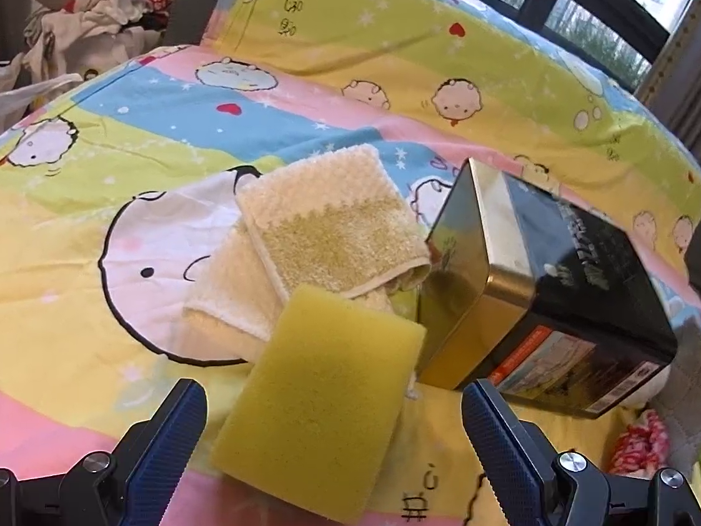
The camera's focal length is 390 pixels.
Q1. What's the distance between the striped cartoon-print bedsheet @ (27,289) and the thick yellow rectangular sponge @ (320,401) in inches?
A1. Approximately 6.6 inches

Q2. Along the viewing direction, how far away is the thick yellow rectangular sponge @ (320,401) in inches?
A2. Approximately 5.6 inches

Q3. Tell me the width of the thick yellow rectangular sponge @ (320,401) in the real world. Give it in inches.
A3. Approximately 2.4 inches

